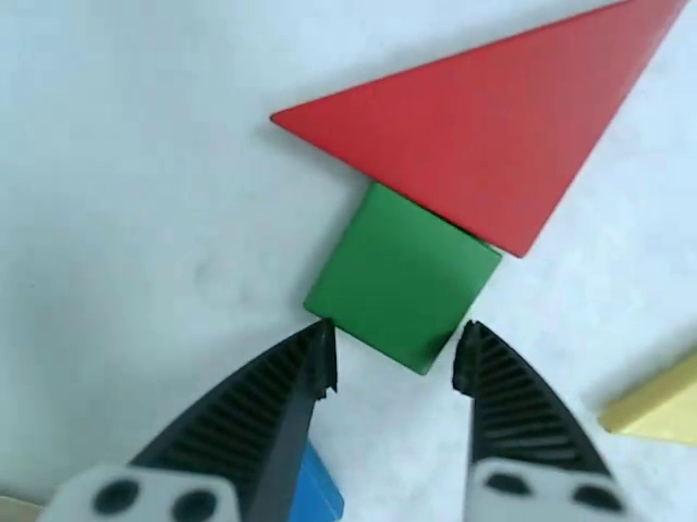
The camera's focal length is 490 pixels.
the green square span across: 0.037 m
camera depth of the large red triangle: 0.119 m
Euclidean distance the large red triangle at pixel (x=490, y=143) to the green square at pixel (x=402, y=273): 0.038 m
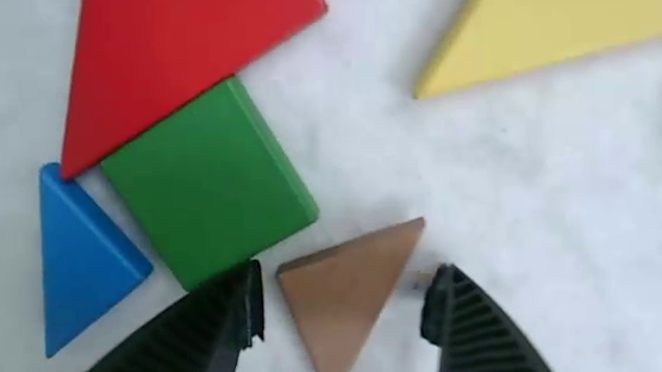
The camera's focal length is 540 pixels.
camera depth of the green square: 0.122 m
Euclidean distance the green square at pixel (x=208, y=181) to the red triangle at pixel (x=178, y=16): 0.036 m
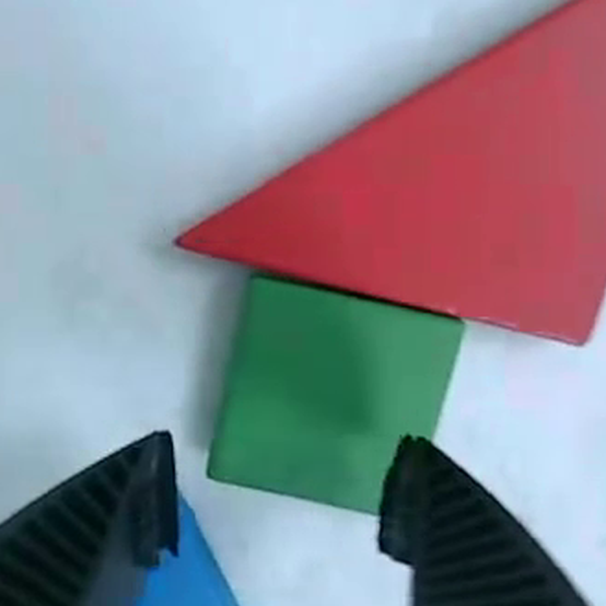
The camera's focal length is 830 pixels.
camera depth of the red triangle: 0.142 m
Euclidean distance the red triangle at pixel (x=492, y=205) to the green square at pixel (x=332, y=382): 0.041 m
